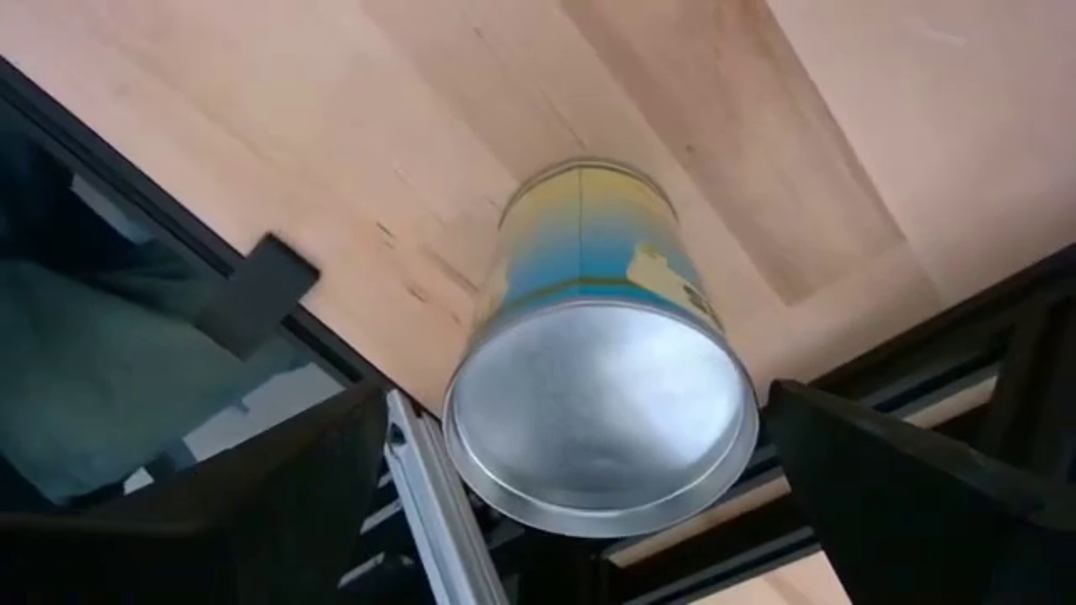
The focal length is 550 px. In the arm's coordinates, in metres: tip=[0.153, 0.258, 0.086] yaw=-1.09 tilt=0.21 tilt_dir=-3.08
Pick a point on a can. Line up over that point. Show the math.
Can: pixel (602, 409)
Where the gripper would land: (586, 385)
Offset right in the picture ≈ 0.003 m
Offset up in the picture ≈ -0.006 m
Picture right, in the arm's axes = (cos(yaw), sin(yaw)) = (cos(-1.09), sin(-1.09)) = (0.462, -0.887)
Picture up, in the arm's axes = (-sin(yaw), cos(yaw)) = (0.887, 0.462)
Move = offset right × picture right + offset up × picture up = 0.003 × (0.462, -0.887) + (-0.006) × (0.887, 0.462) = (-0.004, -0.005) m
Goal = tip + move = (0.153, 0.258) + (-0.004, -0.005) = (0.149, 0.253) m
Distance to move = √((-0.004)² + (-0.005)²) = 0.006 m
Lined up before moving (within 0.02 m)? 0.006 < 0.02, so yes
